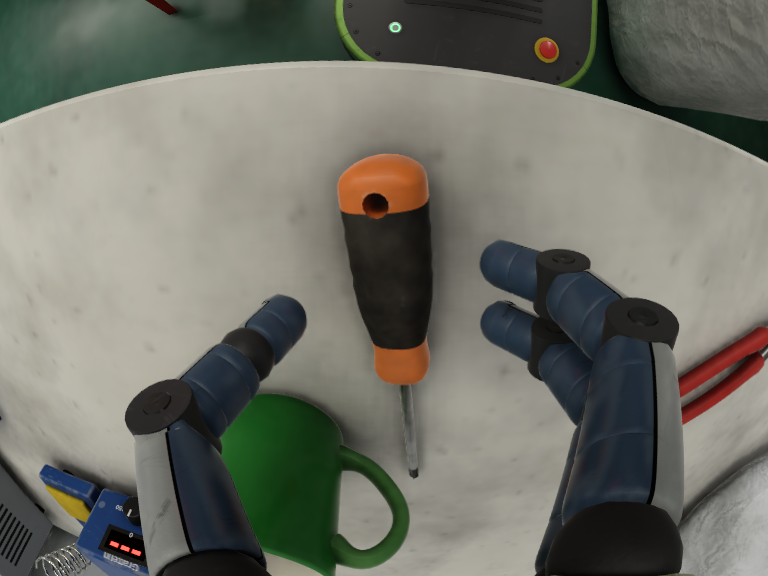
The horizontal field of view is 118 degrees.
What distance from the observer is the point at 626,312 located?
2.70 inches

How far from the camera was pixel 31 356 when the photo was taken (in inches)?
7.83

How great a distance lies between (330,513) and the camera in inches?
6.13

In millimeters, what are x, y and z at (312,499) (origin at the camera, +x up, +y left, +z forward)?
(-97, 33, 151)

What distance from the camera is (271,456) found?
15.8 centimetres

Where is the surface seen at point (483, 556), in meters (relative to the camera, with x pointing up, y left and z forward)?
(-0.287, -0.106, 0.318)

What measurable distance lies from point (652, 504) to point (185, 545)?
0.07m

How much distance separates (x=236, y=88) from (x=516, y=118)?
0.12 m

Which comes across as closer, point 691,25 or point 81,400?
point 81,400

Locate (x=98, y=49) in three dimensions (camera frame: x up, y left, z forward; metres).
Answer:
(0.673, 0.805, 0.680)

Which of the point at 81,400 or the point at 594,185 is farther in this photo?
the point at 81,400

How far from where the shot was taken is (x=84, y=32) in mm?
647

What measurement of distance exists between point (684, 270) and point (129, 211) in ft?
0.98

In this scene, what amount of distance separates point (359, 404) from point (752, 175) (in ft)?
0.91

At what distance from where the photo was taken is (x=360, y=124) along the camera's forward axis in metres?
0.14

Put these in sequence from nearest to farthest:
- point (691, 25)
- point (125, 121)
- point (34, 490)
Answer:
point (125, 121), point (34, 490), point (691, 25)

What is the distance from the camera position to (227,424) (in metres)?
0.09

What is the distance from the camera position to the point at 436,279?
0.17m

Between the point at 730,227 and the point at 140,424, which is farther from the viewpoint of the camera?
the point at 730,227

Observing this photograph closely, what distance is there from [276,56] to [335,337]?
83.4 centimetres

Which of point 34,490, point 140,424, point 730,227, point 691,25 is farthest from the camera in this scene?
point 691,25

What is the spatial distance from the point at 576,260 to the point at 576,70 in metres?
0.66

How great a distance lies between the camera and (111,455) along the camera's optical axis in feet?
0.81
